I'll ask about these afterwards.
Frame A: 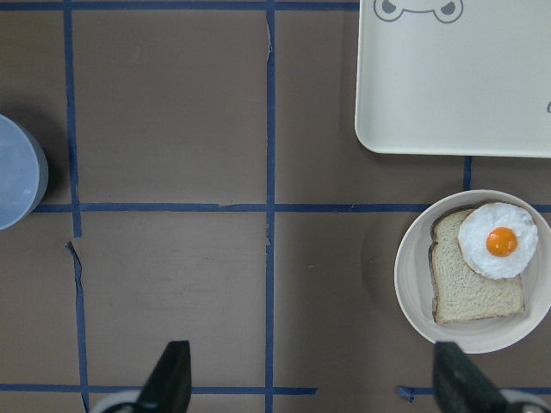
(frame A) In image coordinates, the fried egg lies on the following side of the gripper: right.
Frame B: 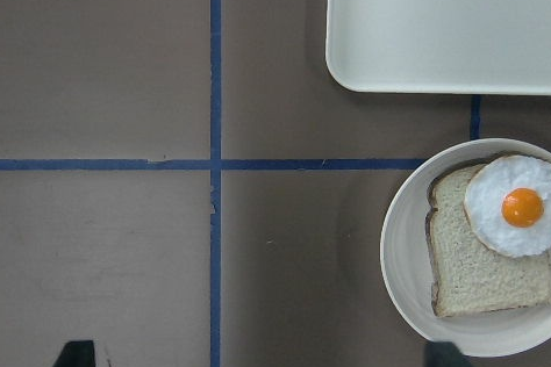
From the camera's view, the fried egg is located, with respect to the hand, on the right.
